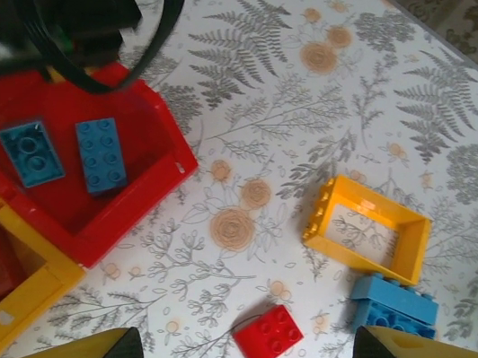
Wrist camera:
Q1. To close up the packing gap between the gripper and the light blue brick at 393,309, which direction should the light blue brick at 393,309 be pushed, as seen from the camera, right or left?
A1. Left

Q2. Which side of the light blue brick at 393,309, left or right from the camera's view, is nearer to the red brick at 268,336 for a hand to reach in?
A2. Left

